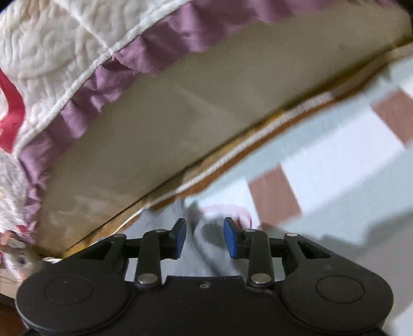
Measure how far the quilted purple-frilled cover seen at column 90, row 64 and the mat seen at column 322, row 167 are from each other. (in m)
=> 0.261 m
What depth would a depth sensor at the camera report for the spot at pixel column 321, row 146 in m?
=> 0.182 m
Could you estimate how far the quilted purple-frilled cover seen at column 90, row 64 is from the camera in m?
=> 0.142 m
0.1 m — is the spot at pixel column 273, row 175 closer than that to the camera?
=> no
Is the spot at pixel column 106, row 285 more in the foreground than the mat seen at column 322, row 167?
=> yes
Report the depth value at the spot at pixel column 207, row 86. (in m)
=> 0.194 m
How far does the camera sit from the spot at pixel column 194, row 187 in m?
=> 0.278 m
